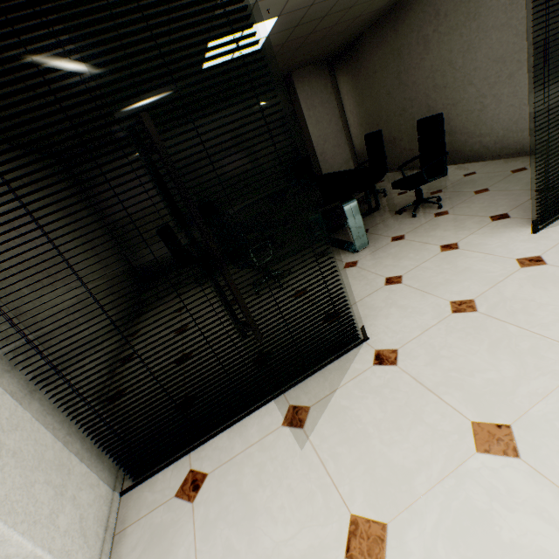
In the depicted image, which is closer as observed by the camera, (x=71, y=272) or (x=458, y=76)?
(x=71, y=272)

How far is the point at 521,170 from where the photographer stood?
13.2 ft

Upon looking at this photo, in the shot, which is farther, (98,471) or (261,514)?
(98,471)

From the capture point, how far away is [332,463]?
1.51 metres

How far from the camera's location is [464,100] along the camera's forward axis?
4.88m

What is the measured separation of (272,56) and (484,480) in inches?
244

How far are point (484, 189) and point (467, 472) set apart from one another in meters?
3.98

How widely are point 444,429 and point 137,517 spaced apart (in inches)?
71.8

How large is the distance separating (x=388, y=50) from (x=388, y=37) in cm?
21

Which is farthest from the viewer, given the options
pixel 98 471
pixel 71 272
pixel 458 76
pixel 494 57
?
pixel 458 76

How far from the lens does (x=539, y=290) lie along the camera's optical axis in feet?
6.54

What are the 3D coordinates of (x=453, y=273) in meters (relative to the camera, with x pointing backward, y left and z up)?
(-2.54, -1.58, 0.05)

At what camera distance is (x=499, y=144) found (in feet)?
15.5

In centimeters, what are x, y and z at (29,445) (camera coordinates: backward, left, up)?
(-143, 128, -85)

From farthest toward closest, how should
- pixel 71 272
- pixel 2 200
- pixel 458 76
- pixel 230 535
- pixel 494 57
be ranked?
pixel 458 76, pixel 494 57, pixel 71 272, pixel 2 200, pixel 230 535

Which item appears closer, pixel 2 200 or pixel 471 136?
pixel 2 200

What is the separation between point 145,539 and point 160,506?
156 mm

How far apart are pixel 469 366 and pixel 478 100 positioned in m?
5.12

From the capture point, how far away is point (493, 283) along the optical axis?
2230 mm

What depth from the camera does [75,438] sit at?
68.7 inches

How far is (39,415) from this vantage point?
1581 mm

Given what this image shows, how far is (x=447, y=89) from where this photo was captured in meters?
5.04

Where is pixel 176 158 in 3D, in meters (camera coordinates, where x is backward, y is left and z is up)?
(-6.62, 2.43, 2.86)
